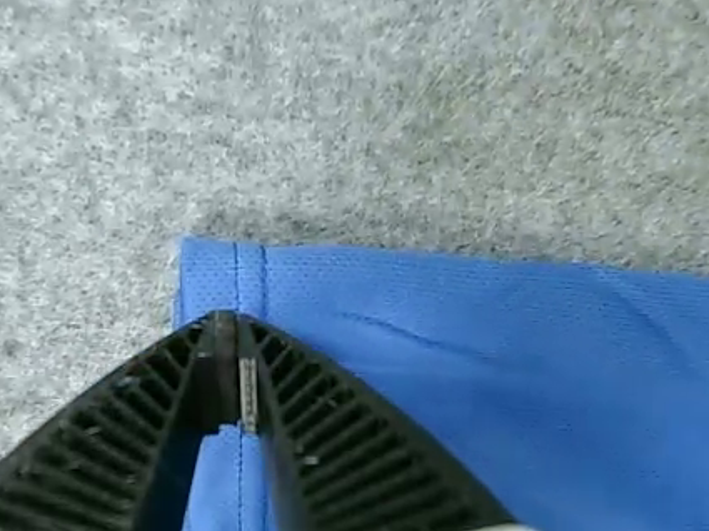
The segment joining pixel (621, 22) and the blue shirt at (553, 386) has a length of 0.078 meters.
The segment joining pixel (291, 159) and pixel (284, 127) has a length of 0.007 meters.
The segment joining pixel (72, 341) and pixel (187, 49) has a length of 0.071 meters.
The segment joining pixel (65, 82) and pixel (72, 470) has a length of 0.091 meters.
Of pixel (72, 470) and the blue shirt at (553, 386), the one nearer the lens is pixel (72, 470).
